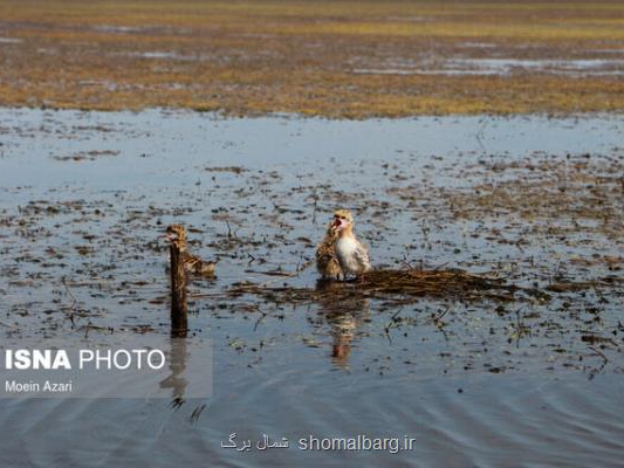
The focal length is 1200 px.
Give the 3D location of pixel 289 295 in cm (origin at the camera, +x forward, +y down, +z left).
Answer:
(1548, 79, 29)

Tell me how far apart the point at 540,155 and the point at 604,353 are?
54.5ft

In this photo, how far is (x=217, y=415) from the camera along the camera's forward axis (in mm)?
11216

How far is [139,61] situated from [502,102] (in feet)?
66.6

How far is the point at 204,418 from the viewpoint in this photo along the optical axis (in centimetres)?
1118

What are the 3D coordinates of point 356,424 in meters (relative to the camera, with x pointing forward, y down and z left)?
(11.10, 1.75, -0.41)

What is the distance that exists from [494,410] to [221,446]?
2.72 meters

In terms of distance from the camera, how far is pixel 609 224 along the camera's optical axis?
68.3 feet

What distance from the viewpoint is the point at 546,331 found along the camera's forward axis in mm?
14071

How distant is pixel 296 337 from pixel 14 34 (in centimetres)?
6436

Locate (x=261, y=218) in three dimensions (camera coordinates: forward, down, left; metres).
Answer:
(20.88, -0.27, 0.87)

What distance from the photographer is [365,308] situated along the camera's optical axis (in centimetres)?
1506

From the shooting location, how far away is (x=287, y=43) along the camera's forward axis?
7088 centimetres

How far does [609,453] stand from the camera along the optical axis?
10.5 meters

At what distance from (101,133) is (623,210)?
49.5ft

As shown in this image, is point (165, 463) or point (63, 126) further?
point (63, 126)

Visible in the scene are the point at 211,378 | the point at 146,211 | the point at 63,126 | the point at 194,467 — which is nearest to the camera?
the point at 194,467

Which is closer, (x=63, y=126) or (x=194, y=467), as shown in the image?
(x=194, y=467)

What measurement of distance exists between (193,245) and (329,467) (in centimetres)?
890

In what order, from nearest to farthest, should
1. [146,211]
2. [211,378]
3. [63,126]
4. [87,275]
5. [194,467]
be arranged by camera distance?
1. [194,467]
2. [211,378]
3. [87,275]
4. [146,211]
5. [63,126]

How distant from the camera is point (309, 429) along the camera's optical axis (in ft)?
35.9

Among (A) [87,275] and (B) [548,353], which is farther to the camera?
(A) [87,275]

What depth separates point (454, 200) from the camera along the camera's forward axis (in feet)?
75.3
